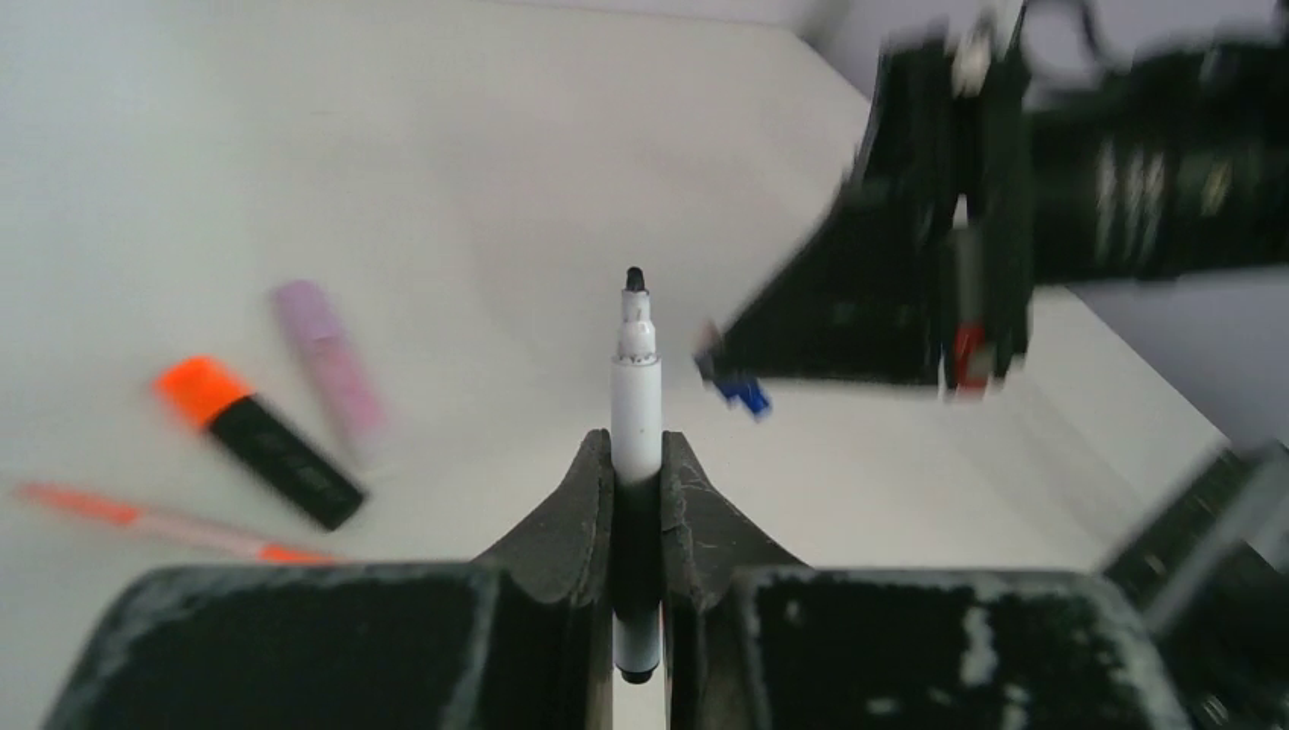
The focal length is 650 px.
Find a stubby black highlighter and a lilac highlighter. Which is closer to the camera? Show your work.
Stubby black highlighter: at (207, 394), depth ≈ 29.4 cm
Lilac highlighter: at (306, 315), depth ≈ 34.0 cm
Depths: 29.4 < 34.0
Closer: stubby black highlighter
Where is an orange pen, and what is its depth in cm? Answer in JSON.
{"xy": [145, 520], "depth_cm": 26.7}
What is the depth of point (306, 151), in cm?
42.9
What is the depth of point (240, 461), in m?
0.287
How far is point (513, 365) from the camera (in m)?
0.382
